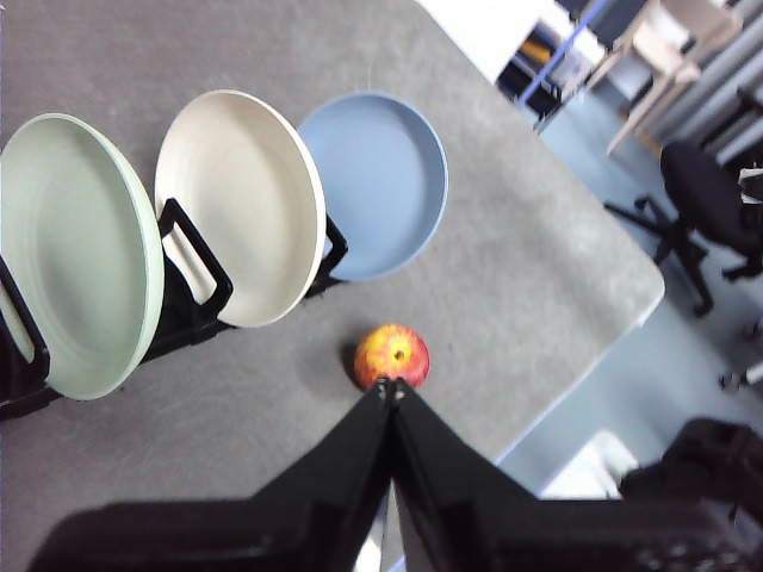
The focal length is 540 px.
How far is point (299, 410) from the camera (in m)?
0.508
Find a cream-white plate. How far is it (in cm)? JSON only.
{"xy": [244, 203], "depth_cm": 46.3}
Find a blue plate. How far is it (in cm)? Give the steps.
Pixel: (382, 179)
Opposite edges: (370, 93), (378, 275)
Span in pixels = sqrt((378 - 370)^2 + (275 - 93)^2) = 182 px
Actual span: about 18.3 cm
Depth = focal length * actual span / span in pixels = 540 * 18.3 / 182 = 54.3 cm
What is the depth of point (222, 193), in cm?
47.5
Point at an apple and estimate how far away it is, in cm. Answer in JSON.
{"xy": [392, 355], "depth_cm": 51.1}
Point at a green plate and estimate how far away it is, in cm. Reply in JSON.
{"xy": [72, 250], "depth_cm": 40.4}
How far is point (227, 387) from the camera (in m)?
0.489
